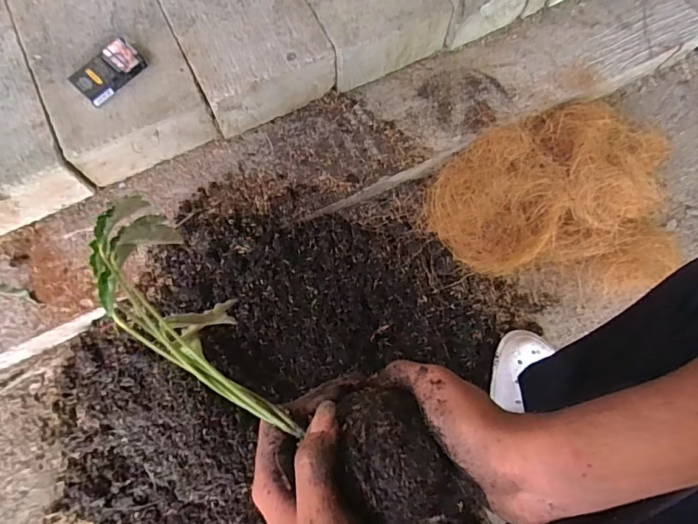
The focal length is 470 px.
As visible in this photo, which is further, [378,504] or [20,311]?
[20,311]

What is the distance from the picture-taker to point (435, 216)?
0.747 meters

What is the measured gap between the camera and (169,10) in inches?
27.86

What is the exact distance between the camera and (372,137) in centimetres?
76.2

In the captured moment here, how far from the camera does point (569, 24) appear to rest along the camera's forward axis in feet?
2.655

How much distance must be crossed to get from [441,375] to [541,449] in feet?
0.220

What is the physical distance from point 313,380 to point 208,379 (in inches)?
16.49

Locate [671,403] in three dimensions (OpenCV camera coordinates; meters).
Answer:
(0.160, 0.070, 0.234)

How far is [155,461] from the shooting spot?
0.658 metres

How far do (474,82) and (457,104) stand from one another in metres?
0.051

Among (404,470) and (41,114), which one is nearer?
(404,470)

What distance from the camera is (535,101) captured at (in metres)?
0.772

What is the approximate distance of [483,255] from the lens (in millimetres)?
716

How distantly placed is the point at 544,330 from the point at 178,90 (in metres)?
0.656

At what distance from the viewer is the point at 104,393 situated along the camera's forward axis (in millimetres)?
673

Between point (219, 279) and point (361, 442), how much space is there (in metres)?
0.464

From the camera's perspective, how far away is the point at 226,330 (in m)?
0.678

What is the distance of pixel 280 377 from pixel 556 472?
486 mm

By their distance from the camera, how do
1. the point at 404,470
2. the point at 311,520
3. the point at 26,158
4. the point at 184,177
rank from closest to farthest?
1. the point at 311,520
2. the point at 404,470
3. the point at 26,158
4. the point at 184,177

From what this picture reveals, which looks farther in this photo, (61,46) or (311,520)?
(61,46)

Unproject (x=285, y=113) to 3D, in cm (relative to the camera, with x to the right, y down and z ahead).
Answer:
(-10.2, -23.7, 75.8)

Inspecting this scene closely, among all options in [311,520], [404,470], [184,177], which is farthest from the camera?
[184,177]

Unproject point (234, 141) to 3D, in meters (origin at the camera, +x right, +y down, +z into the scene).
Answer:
(-0.184, -0.193, 0.762)
